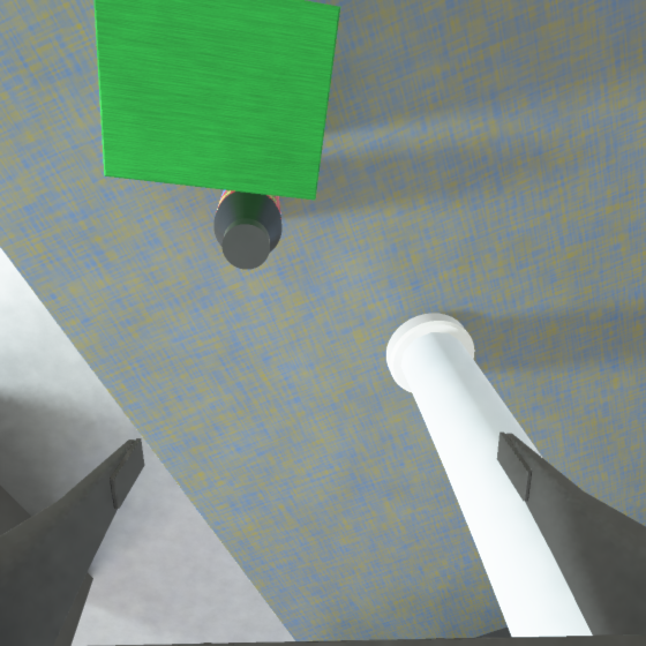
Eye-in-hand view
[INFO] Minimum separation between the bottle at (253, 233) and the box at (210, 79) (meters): 0.028
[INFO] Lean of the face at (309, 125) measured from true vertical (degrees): 90
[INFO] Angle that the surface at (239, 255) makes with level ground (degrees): 0
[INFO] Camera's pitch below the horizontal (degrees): 62
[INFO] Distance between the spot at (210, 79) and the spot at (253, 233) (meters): 0.118
